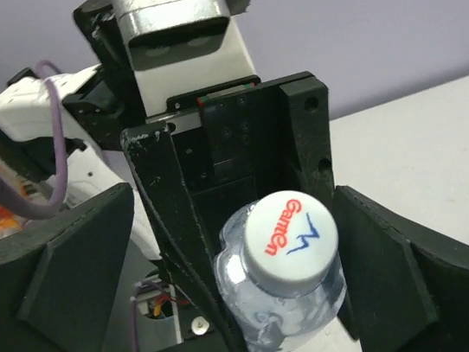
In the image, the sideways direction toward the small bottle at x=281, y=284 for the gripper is right.
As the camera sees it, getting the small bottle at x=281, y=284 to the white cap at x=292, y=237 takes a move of 0.4 cm to the right, 1.5 cm up and 0.2 cm forward.
